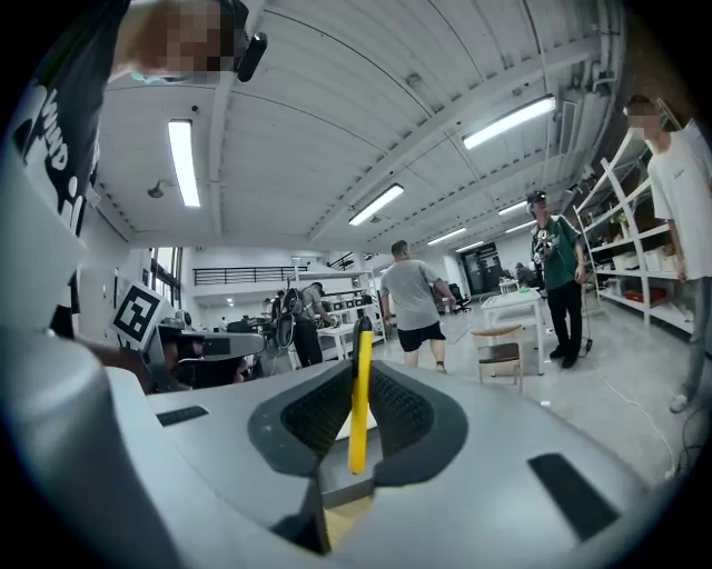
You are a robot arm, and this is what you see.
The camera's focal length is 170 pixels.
**Question:** Give the depth of pixel (293, 157) relative to the camera.
**Answer:** Roughly 1.76 m.

**Question:** Length of the straight line joining pixel (241, 192) and pixel (293, 157)?
**Answer:** Roughly 1.03 m.

**Question:** Estimate the camera's range to pixel (347, 159).
**Answer:** Roughly 1.98 m.

**Question:** the depth at pixel (241, 192)?
**Answer:** Roughly 2.08 m.

